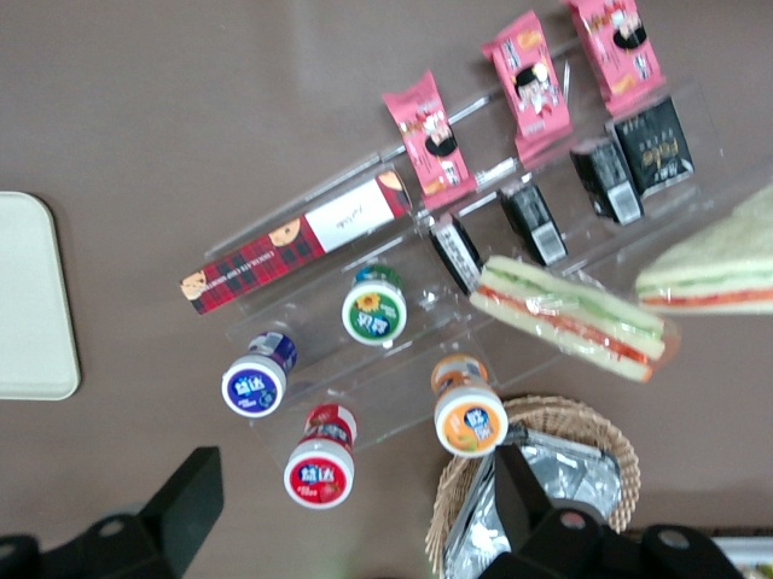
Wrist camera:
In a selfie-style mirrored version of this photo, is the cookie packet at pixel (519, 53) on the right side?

no

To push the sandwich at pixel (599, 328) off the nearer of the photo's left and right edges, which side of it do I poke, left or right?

left

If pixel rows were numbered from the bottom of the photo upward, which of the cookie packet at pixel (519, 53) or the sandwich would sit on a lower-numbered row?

the sandwich

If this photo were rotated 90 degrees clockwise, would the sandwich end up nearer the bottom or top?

bottom

